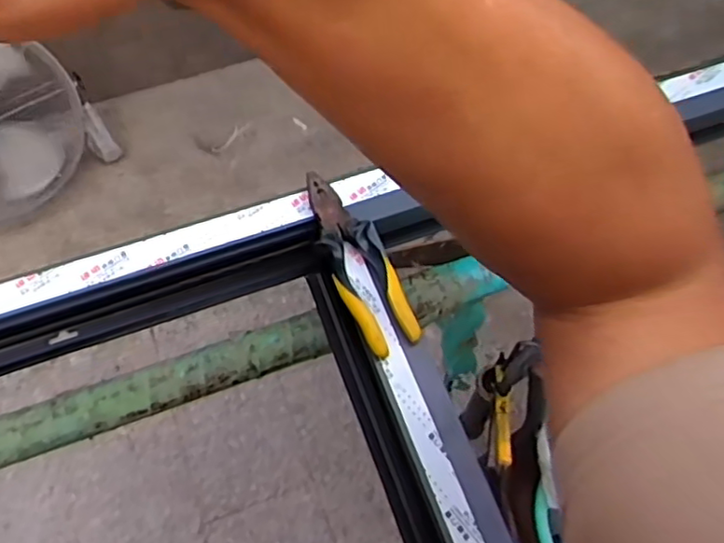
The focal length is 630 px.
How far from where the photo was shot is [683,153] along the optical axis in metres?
0.250

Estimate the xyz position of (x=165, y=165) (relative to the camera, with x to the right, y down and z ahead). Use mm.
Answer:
(-672, -362, 2144)

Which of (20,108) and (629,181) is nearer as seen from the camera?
(629,181)

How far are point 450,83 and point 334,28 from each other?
0.135 feet

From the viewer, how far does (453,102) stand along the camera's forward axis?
200 mm

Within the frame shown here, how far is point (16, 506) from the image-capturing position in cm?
175.2

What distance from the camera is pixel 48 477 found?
1.724 m

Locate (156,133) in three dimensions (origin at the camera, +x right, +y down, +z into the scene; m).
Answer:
(-0.693, -0.464, 2.112)

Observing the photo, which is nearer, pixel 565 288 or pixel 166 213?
pixel 565 288

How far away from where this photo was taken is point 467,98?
20.1 cm

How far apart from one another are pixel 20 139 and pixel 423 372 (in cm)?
165.3

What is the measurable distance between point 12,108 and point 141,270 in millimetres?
1432

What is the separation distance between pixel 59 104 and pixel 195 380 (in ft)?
4.877

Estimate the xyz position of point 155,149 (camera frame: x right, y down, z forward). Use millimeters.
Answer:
(-704, -415, 2134)

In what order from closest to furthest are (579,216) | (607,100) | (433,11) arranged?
(433,11) → (607,100) → (579,216)

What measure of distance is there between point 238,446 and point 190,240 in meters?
1.303

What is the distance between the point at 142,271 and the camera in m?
0.617

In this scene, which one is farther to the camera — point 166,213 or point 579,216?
point 166,213

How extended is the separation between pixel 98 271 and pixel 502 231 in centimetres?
47.6

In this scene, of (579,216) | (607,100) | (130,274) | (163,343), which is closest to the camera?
(607,100)

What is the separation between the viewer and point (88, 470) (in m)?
1.749

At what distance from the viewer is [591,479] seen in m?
0.287

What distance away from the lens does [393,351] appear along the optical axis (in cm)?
58.4
